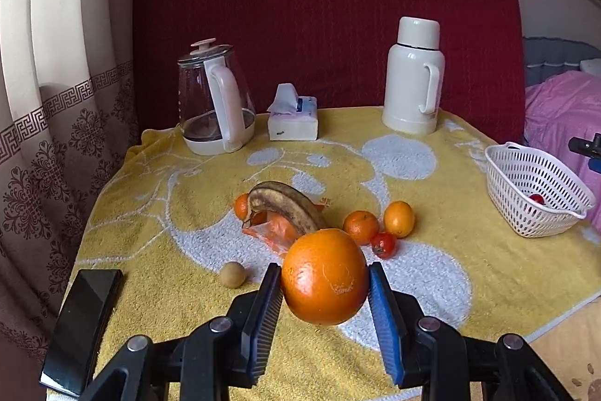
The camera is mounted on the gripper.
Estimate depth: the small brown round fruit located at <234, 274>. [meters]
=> About 0.263 meters.
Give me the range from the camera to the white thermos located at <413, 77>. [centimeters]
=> About 50.8 centimeters.
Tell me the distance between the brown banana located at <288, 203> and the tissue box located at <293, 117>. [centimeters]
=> About 28.6 centimeters.
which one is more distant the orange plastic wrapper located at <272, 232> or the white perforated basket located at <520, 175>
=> The white perforated basket.
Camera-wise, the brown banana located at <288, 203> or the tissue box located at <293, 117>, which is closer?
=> The brown banana.
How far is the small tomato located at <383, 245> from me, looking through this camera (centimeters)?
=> About 29.5 centimeters.
